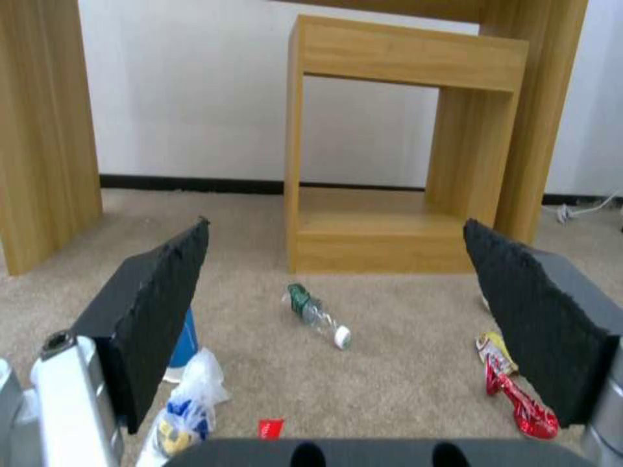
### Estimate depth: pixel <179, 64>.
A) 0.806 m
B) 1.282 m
B)

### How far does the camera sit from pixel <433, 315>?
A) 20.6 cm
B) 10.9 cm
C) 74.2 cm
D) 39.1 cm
C)

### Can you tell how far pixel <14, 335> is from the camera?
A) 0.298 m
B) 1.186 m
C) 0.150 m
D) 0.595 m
D)

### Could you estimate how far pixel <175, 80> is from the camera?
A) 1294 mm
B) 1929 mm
A)

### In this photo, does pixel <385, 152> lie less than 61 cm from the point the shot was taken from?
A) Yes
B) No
B)

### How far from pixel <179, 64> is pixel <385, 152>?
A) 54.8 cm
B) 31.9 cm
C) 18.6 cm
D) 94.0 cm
D)

